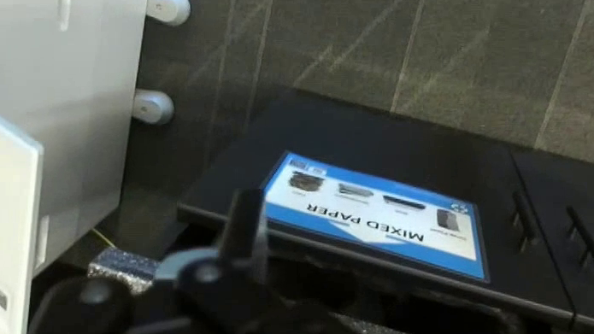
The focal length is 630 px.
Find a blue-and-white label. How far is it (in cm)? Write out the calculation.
Position in the image: (338, 202)
Edge pixels: (269, 182), (478, 241)
Span in pixels = sqrt((478 - 269)**2 + (241 - 182)**2) = 217 px
Physical span ~ 27.8 cm
Depth = focal length * physical span / span in pixels = 630 * 27.8 / 217 = 80.7 cm
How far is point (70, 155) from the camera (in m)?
1.195
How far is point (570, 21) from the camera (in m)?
1.237
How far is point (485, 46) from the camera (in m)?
1.282
